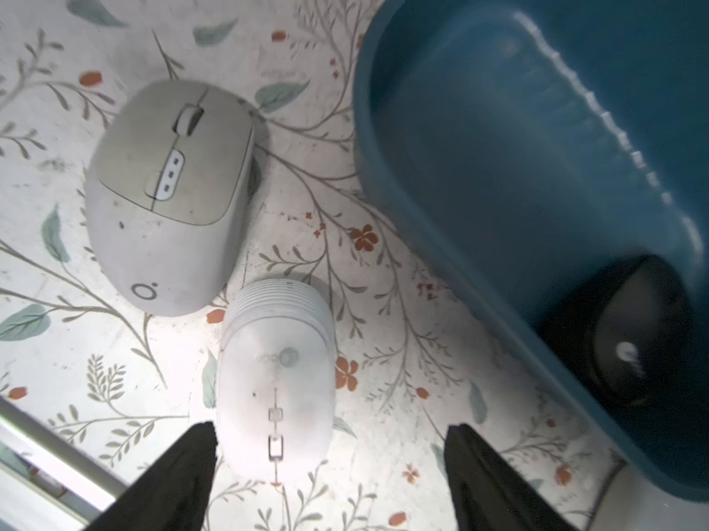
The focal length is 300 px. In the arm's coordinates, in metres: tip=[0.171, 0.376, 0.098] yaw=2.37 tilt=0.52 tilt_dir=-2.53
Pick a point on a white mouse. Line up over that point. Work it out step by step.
White mouse: pixel (276, 366)
Going straight down, the gripper lands at: (324, 383)
Offset right in the image ≈ -0.023 m
Offset up in the image ≈ 0.009 m
Image right, in the arm's axes = (cos(yaw), sin(yaw)) = (cos(2.37), sin(2.37)) = (-0.717, 0.697)
Image up, in the arm's axes = (-sin(yaw), cos(yaw)) = (-0.697, -0.717)
Move = offset right * image right + offset up * image up = -0.023 * (-0.717, 0.697) + 0.009 * (-0.697, -0.717) = (0.010, -0.022) m
Goal = tip + move = (0.171, 0.376) + (0.010, -0.022) = (0.181, 0.354) m
Length of the move = sqrt(0.010^2 + (-0.022)^2) = 0.024 m
Already lined up (within 0.02 m)? 0.024 >= 0.02, so no
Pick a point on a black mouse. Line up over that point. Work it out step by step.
Black mouse: pixel (618, 329)
Going straight down, the gripper lands at: (324, 383)
Offset right in the image ≈ 0.153 m
Offset up in the image ≈ 0.025 m
Image right, in the arm's axes = (cos(yaw), sin(yaw)) = (cos(2.37), sin(2.37)) = (-0.717, 0.697)
Image up, in the arm's axes = (-sin(yaw), cos(yaw)) = (-0.697, -0.717)
Move = offset right * image right + offset up * image up = 0.153 * (-0.717, 0.697) + 0.025 * (-0.697, -0.717) = (-0.127, 0.089) m
Goal = tip + move = (0.171, 0.376) + (-0.127, 0.089) = (0.044, 0.465) m
Length of the move = sqrt((-0.127)^2 + 0.089^2) = 0.155 m
Already lined up (within 0.02 m)? 0.155 >= 0.02, so no
